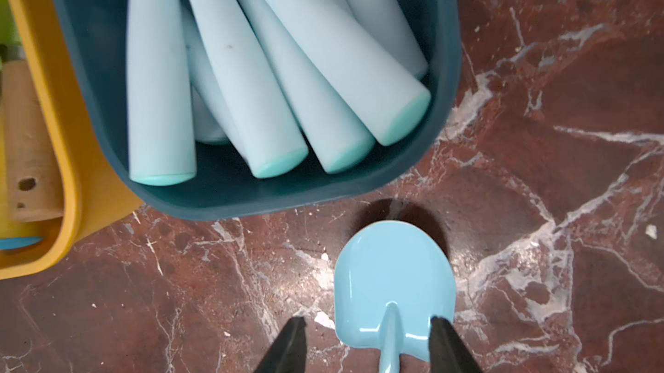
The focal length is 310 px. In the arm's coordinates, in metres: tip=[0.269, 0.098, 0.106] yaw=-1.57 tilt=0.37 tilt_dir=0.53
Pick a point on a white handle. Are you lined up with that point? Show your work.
White handle: pixel (158, 94)
Where the gripper would land: (398, 224)
Offset right in the picture ~ -0.101 m
Offset up in the picture ~ 0.067 m
Picture right, in the arm's axes = (cos(yaw), sin(yaw)) = (cos(-1.57), sin(-1.57)) = (0.001, -1.000)
Picture up, in the arm's axes = (-sin(yaw), cos(yaw)) = (1.000, 0.001)
Move = offset right * picture right + offset up * picture up = -0.101 * (0.001, -1.000) + 0.067 * (1.000, 0.001) = (0.067, 0.101) m
Target = tip + move = (0.269, 0.098) + (0.067, 0.101) = (0.336, 0.199) m
Length of the move = sqrt(0.067**2 + 0.101**2) = 0.121 m
Lined up (within 0.02 m)? 0.121 >= 0.02, so no
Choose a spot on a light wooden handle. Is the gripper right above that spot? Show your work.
Light wooden handle: pixel (35, 198)
Where the gripper would land: (398, 224)
Offset right in the picture ~ -0.177 m
Offset up in the picture ~ 0.019 m
Picture right, in the arm's axes = (cos(yaw), sin(yaw)) = (cos(-1.57), sin(-1.57)) = (0.001, -1.000)
Picture up, in the arm's axes = (-sin(yaw), cos(yaw)) = (1.000, 0.001)
Move = offset right * picture right + offset up * picture up = -0.177 * (0.001, -1.000) + 0.019 * (1.000, 0.001) = (0.019, 0.177) m
Target = tip + move = (0.269, 0.098) + (0.019, 0.177) = (0.288, 0.275) m
Length of the move = sqrt(0.019**2 + 0.177**2) = 0.178 m
Lined up (within 0.02 m)? 0.178 >= 0.02, so no
